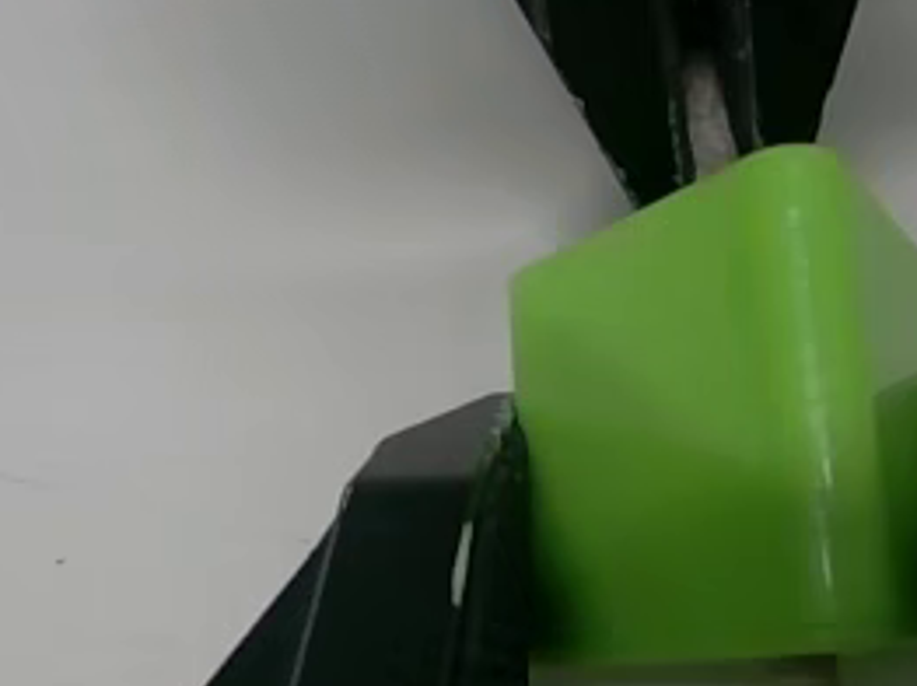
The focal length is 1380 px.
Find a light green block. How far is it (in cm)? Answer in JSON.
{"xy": [726, 358], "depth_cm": 8.4}
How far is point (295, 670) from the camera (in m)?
0.066
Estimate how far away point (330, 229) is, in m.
0.107
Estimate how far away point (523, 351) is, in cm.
9.5
